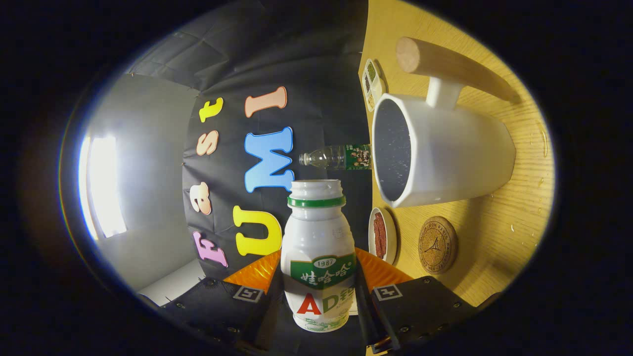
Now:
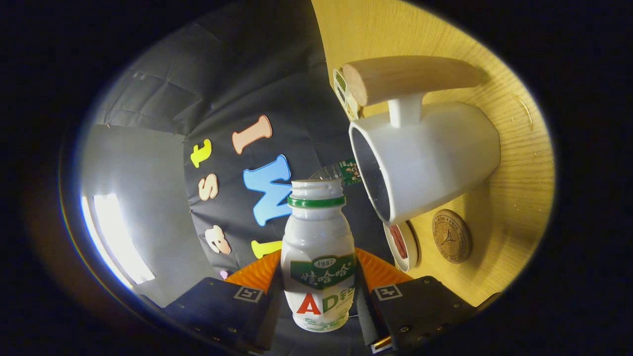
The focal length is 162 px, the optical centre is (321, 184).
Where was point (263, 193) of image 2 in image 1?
[260, 159]
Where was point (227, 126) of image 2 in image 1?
[243, 90]
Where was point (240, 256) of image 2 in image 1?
[218, 219]
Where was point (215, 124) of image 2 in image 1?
[233, 86]
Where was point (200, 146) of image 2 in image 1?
[211, 103]
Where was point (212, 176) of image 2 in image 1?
[215, 133]
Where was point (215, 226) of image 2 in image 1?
[203, 183]
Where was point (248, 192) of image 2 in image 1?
[246, 156]
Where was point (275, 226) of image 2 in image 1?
[262, 195]
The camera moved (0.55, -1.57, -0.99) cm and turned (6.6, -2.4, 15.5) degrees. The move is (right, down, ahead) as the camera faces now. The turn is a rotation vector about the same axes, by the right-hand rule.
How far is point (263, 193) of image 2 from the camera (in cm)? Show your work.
Same point in image 1: (260, 159)
Lens distortion: small
Corrected for the turn = (260, 159) rotated by (-6.6, 2.4, -15.5) degrees = (266, 194)
Parallax in x = 266 - 263 = 3 px, too small to triangulate
Depth ~ 86.7 cm
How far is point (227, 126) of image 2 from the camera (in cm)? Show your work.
Same point in image 1: (243, 90)
Lens distortion: too large to triangulate
Depth ~ 97.4 cm
